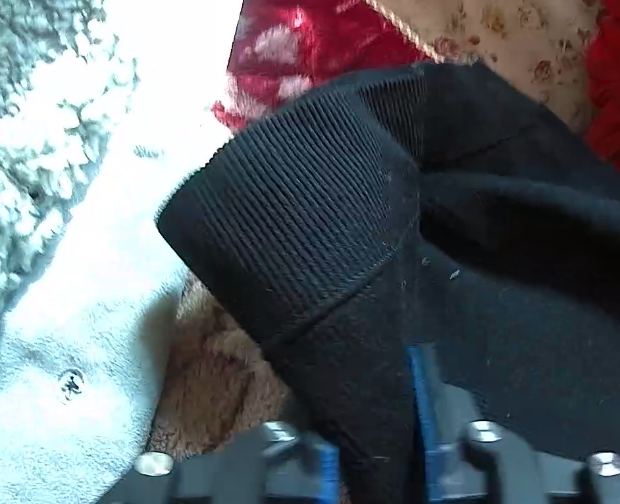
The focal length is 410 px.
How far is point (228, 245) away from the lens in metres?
0.093

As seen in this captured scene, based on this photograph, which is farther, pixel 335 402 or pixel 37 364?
pixel 37 364

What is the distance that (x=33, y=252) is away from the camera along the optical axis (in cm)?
12.1

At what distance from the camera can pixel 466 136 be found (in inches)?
6.81

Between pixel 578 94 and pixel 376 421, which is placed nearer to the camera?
pixel 376 421

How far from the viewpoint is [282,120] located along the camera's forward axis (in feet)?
0.333

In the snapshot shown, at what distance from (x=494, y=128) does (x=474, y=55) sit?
0.179 meters

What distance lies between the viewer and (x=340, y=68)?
221 millimetres

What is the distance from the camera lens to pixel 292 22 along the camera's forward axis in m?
0.215

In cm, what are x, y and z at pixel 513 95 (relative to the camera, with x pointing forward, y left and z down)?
(19.4, -11.0, -8.9)

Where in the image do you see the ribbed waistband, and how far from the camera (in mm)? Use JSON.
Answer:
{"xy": [304, 212], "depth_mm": 95}

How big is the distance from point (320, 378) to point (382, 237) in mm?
38

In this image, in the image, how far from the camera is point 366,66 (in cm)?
22.4

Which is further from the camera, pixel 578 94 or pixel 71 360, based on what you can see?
pixel 578 94

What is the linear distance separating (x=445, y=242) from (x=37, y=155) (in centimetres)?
16.1

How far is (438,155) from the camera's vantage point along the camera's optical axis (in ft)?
0.556

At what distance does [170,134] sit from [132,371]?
93 millimetres

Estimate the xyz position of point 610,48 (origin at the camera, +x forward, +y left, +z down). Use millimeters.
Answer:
(222, -225, -164)
